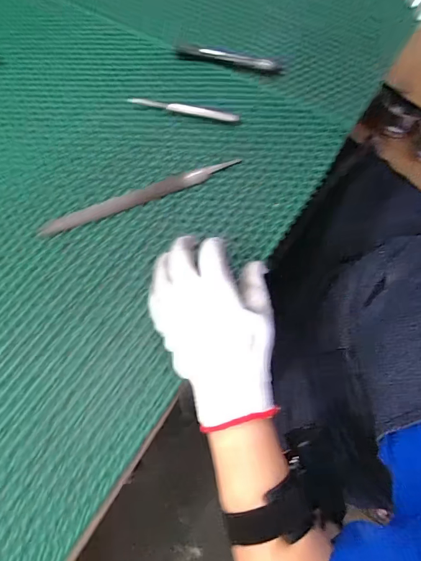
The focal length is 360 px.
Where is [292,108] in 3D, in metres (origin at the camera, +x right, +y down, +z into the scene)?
(0.105, -0.220, 0.468)

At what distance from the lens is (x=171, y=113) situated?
1.523ft

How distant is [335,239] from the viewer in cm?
60.2

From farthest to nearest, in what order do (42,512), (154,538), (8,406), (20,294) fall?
(154,538), (20,294), (8,406), (42,512)

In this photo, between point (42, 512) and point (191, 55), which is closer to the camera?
point (42, 512)

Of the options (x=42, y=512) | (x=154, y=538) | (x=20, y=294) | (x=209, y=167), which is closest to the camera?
(x=42, y=512)

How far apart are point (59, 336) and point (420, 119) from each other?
775 millimetres

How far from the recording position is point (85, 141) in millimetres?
465

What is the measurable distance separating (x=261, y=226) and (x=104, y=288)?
0.185 metres

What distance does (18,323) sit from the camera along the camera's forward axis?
38.0cm

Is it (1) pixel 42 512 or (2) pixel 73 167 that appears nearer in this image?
(1) pixel 42 512

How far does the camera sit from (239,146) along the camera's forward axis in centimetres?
44.7

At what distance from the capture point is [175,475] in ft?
2.890

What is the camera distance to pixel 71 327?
376 mm

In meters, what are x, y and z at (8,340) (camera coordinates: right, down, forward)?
(-0.207, 0.061, 0.374)

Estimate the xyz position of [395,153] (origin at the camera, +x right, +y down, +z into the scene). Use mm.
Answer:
(385, -264, 758)

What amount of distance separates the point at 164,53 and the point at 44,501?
0.555 m

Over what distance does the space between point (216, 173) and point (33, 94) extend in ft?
0.948

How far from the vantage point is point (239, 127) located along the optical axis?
45.7 cm

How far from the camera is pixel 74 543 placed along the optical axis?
30.5 centimetres

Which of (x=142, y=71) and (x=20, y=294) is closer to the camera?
(x=20, y=294)

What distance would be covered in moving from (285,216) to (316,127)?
135mm

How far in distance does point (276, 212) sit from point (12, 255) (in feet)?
0.985
